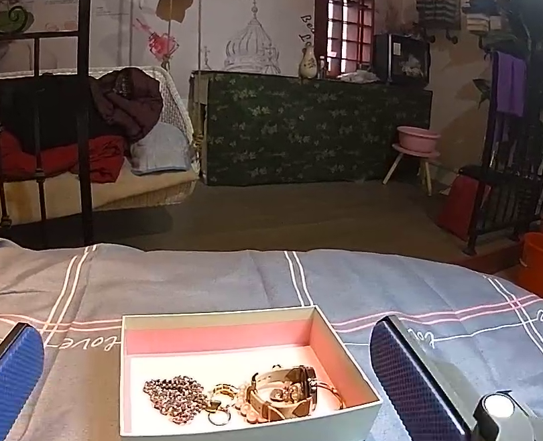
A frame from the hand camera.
<question>what is distance of the point at (164, 96) to the camera
Report lengths in feet. Reply in plain English.</question>
<answer>About 6.5 ft.</answer>
<question>Out of the point at (49, 197) and the point at (398, 181), which is closer in? Reply in plain English.</question>
<answer>I'd say the point at (49, 197).</answer>
<question>distance from camera to the point at (469, 97) in feet? Reply in plain English.</question>
<answer>Depth: 9.3 ft.</answer>
<question>How much is the distance from the point at (49, 197) to the point at (453, 129) in feet? Reply in plain English.</question>
<answer>Best guess: 9.6 ft.</answer>
<question>How much distance separates the camera from the point at (408, 245) in feet? Reply in plain English.</question>
<answer>Maybe 6.6 ft.</answer>
